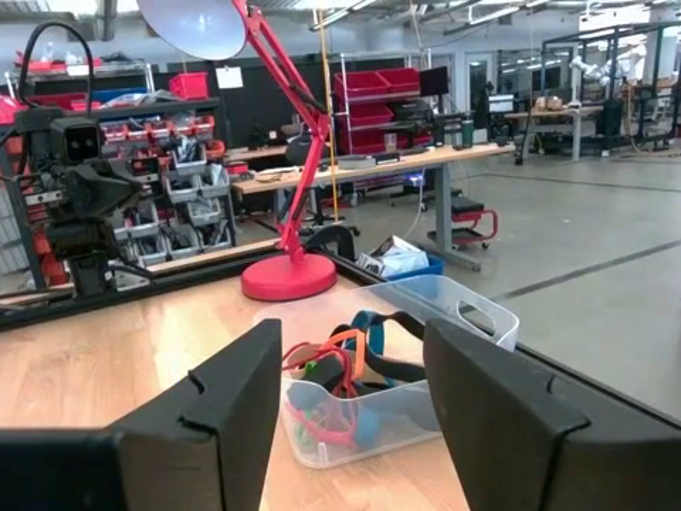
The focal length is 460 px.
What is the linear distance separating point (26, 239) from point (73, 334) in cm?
209.1

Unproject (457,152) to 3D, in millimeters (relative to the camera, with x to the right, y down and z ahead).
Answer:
(707, -628, 2853)

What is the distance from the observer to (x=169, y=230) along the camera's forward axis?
226.8cm

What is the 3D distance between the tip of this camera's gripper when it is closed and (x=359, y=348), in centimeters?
28.1

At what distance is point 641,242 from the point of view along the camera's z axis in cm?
316.7

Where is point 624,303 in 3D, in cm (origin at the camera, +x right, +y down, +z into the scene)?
(141.0, 23.6, 237.0)

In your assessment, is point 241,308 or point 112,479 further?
point 241,308

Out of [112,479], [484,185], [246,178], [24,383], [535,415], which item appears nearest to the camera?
[112,479]

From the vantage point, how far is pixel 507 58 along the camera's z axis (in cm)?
557.2

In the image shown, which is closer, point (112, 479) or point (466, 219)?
point (112, 479)

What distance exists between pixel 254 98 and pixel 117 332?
4330mm

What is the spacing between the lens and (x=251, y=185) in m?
2.38

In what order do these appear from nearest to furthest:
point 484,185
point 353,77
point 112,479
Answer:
point 112,479 → point 353,77 → point 484,185

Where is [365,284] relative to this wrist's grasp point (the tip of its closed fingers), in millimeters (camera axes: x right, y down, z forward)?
(32, 23, 561)

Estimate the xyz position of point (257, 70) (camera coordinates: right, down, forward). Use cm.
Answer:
(-83.4, -185.0, 452.0)

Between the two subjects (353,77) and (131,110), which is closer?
(131,110)

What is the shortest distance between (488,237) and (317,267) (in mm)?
2866

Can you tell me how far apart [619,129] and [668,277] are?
13.084 feet

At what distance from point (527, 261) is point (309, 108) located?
8.645 ft

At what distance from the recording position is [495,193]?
5000 millimetres

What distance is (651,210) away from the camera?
3.85 metres

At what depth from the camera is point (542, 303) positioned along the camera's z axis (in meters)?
2.47

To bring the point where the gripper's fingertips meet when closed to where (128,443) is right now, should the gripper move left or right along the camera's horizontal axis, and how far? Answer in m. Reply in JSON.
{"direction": "left", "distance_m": 0.019}

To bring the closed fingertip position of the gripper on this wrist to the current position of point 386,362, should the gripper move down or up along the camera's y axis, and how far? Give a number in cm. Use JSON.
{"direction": "down", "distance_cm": 6.8}

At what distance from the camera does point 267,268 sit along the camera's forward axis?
2.331 ft

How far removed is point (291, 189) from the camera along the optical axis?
241.8cm

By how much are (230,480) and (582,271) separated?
309.1 cm
